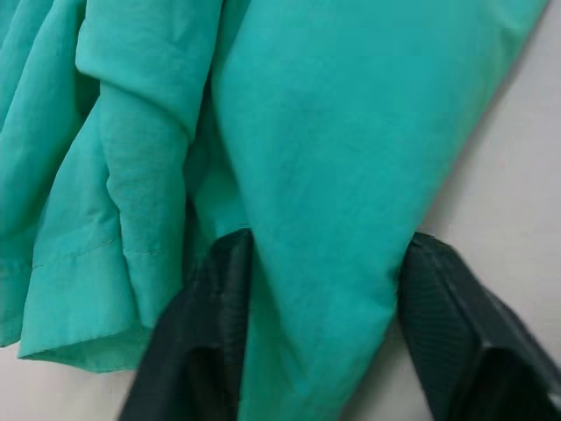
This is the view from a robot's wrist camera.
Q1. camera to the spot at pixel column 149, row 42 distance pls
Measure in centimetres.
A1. 7.9 centimetres

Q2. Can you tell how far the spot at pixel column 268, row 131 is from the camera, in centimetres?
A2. 8.6 centimetres

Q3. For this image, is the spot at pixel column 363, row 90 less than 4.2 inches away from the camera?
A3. yes

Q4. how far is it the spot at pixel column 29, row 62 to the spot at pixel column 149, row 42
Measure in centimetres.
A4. 4.6 centimetres

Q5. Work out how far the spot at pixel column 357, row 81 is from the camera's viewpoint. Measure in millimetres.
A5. 84 millimetres

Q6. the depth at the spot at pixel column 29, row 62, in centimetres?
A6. 9.8 centimetres

